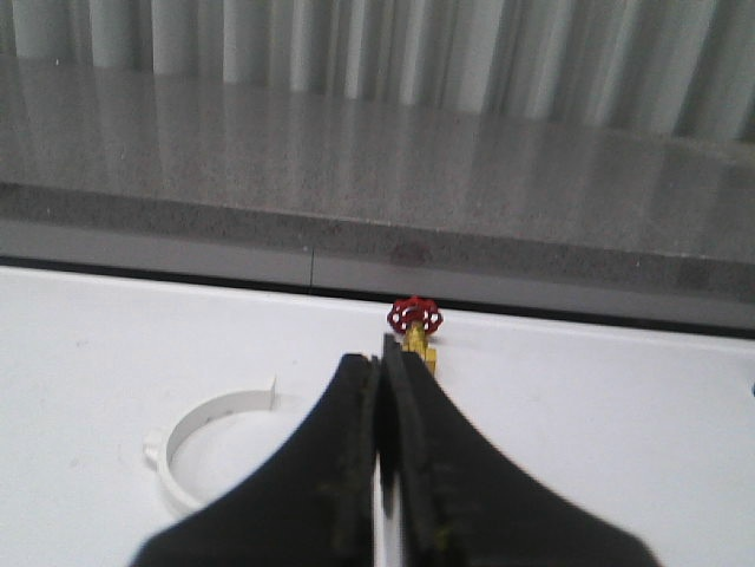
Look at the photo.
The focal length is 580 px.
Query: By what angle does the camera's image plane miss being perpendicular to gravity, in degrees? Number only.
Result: 61
